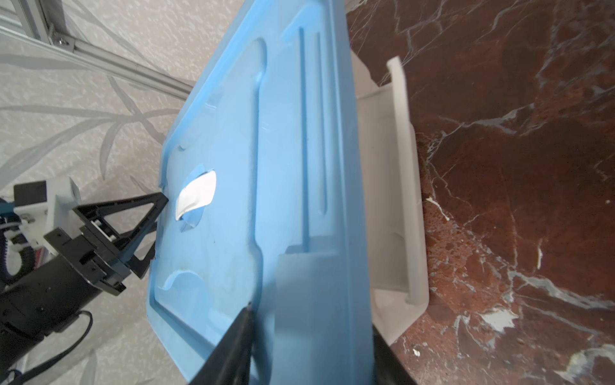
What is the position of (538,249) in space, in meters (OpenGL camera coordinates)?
(0.173, -0.037, -0.156)

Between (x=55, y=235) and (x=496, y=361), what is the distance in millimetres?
396

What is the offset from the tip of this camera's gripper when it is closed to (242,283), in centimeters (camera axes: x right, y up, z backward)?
(-2.8, 0.7, -1.9)

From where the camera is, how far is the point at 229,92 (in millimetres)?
161

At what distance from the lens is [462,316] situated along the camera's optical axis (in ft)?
0.608

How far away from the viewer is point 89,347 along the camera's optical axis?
0.451 meters

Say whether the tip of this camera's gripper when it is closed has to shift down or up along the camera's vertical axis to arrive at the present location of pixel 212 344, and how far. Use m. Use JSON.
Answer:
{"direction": "down", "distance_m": 0.040}

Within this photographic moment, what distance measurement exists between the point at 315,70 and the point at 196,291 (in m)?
0.168

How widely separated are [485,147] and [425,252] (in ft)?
0.328

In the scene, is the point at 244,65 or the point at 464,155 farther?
the point at 464,155

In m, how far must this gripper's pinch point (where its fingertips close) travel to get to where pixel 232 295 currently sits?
0.045

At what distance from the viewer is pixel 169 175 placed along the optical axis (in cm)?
28.7

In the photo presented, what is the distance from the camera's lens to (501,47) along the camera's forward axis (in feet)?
0.609

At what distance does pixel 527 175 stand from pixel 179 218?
0.305m

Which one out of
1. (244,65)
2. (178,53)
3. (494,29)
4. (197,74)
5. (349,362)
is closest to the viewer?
(349,362)

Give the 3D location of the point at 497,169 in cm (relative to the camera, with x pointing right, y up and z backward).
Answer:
(16.3, 1.9, -17.8)

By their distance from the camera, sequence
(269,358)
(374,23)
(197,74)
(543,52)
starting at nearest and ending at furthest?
(269,358) < (543,52) < (374,23) < (197,74)

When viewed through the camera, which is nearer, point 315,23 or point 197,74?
point 315,23

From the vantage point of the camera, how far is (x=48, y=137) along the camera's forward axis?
0.435m

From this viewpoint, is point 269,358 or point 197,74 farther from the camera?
point 197,74

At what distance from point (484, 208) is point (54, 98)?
0.736 m

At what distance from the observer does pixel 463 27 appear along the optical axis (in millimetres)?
209

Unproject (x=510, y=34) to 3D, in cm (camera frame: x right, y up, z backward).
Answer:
(17.8, 12.5, -18.2)

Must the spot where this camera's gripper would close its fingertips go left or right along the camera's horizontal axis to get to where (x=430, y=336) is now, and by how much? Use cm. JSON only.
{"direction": "right", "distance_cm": 12.3}

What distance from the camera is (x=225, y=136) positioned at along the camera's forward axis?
0.157 meters

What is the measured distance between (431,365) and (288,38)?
10.63 inches

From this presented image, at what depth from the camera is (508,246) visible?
16.9cm
